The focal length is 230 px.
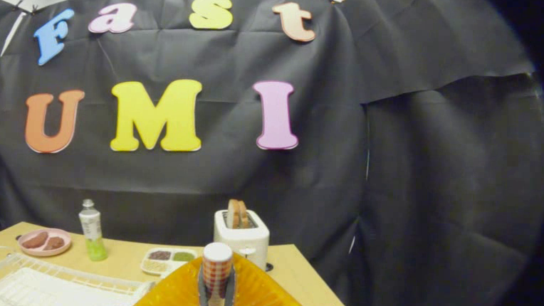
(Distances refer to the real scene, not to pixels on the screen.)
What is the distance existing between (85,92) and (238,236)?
0.83 meters

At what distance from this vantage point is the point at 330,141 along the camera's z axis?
940 millimetres

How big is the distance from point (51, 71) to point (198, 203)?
0.94 meters

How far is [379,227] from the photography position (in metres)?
0.80

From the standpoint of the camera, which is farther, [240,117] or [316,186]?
[316,186]

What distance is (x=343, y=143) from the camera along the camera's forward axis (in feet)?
3.08

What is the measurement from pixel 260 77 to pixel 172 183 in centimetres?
57.8

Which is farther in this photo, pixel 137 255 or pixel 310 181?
pixel 310 181

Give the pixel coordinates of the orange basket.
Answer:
[253,296]

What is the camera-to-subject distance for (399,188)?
735mm

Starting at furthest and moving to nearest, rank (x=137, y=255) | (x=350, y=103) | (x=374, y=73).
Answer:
(x=350, y=103), (x=374, y=73), (x=137, y=255)

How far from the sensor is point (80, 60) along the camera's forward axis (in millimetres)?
626

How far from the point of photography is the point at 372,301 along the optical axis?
0.68 metres

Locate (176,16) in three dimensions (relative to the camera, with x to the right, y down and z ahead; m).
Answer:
(-0.360, -0.694, 0.759)

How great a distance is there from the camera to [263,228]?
0.52 meters

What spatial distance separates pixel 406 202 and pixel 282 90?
0.67 meters

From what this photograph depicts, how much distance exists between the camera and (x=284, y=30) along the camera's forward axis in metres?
0.90

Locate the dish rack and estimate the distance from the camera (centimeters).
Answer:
[54,296], 21.2 centimeters

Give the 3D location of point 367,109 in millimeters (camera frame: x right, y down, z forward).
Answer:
(431, -217, 933)
